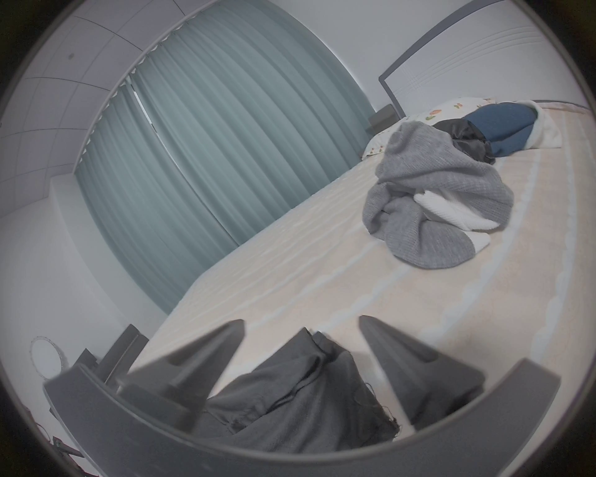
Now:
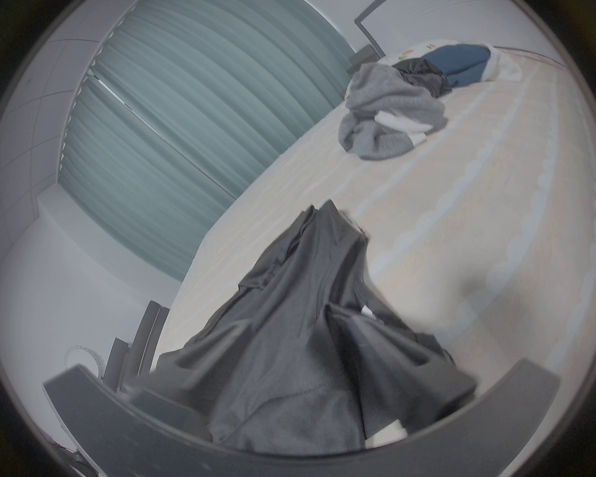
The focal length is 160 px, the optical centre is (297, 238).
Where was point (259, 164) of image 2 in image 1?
[268, 214]
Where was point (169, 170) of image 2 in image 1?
[178, 200]
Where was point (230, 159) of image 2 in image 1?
[239, 204]
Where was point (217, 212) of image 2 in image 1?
[217, 254]
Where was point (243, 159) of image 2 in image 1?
[253, 206]
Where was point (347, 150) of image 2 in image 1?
[373, 233]
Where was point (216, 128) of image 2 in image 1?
[231, 170]
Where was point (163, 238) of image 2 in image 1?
[157, 265]
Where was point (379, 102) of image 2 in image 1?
[428, 177]
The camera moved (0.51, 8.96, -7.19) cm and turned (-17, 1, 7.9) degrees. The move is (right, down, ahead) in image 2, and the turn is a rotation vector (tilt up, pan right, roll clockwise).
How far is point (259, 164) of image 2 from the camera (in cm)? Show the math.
Same point in image 1: (268, 214)
Lens distortion: small
With the camera's turn undone = (268, 214) rotated by (17, -1, -7.9) degrees = (255, 167)
Shift in x = 255 - 259 = -4 px, too small to triangulate
Depth ~ 130.3 cm
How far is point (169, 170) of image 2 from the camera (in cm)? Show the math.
Same point in image 1: (178, 200)
Lens distortion: too large to triangulate
Depth ~ 117.3 cm
